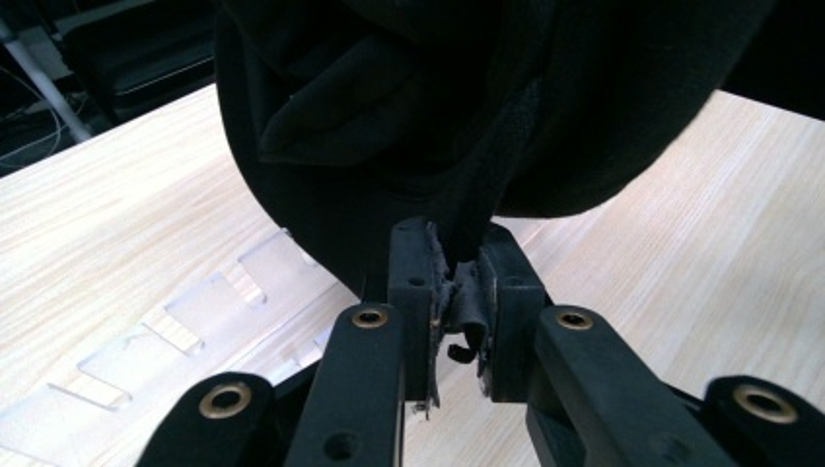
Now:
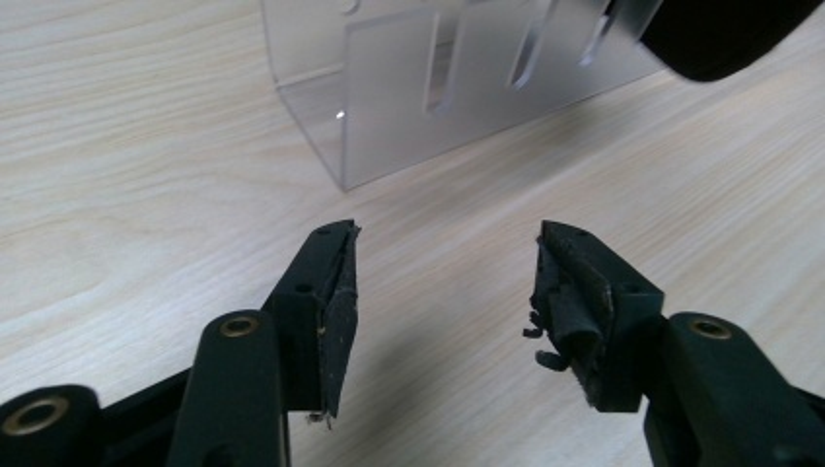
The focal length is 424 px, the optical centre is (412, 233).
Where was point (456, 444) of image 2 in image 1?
out of view
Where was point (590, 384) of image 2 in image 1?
on the gripper
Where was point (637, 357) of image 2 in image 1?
on the gripper
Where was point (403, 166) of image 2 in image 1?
out of view
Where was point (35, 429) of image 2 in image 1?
on the gripper
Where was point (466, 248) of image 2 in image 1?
out of view
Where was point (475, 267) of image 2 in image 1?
out of view
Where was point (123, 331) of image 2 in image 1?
out of view
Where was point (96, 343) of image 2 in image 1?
out of view
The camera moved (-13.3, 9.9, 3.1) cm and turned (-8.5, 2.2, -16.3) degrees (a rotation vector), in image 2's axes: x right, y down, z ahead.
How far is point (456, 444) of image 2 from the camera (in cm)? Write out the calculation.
Same point in image 1: out of view, so can't triangulate
Depth ≈ 12.6 cm
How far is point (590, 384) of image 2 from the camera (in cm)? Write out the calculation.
Same point in image 1: it moves with the camera, so can't triangulate
Depth ≈ 8.0 cm
